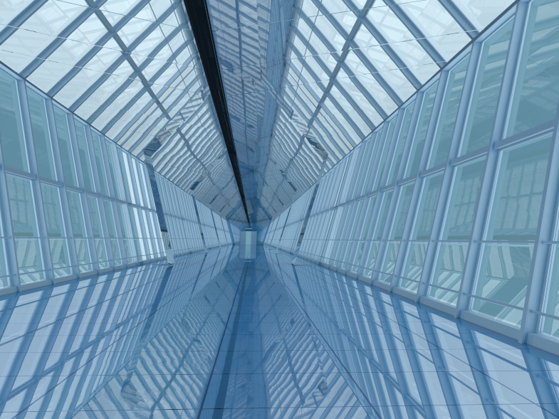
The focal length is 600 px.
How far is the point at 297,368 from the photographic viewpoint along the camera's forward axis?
517 cm

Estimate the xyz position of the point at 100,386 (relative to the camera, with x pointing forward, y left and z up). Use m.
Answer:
(4.58, 1.18, -1.12)

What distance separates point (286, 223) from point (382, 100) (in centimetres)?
2918

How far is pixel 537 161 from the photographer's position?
105 feet

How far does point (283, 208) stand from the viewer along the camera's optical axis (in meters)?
63.2

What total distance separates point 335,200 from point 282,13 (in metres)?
17.7

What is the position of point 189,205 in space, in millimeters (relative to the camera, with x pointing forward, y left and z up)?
(43748, 6204, 424)

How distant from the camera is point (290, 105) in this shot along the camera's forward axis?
13.6m

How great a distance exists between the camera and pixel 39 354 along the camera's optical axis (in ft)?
18.9

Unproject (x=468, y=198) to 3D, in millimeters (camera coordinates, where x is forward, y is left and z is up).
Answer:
(27179, -8357, 453)

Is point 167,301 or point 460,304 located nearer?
point 460,304

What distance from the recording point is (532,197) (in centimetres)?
3085

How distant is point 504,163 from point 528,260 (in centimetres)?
454

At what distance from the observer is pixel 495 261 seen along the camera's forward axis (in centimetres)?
2779

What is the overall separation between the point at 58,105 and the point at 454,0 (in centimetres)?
1248

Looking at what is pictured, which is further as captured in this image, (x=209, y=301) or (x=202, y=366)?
(x=209, y=301)

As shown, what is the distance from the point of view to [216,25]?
7.52m

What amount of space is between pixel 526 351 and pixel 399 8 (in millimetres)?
4569

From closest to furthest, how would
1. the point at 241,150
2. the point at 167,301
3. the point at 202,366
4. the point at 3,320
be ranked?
the point at 202,366 < the point at 3,320 < the point at 167,301 < the point at 241,150

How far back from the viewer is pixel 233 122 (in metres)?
14.4

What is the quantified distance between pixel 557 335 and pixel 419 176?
2292cm

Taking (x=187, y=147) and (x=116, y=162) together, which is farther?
(x=116, y=162)

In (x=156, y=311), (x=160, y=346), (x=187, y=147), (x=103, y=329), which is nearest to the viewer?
(x=160, y=346)
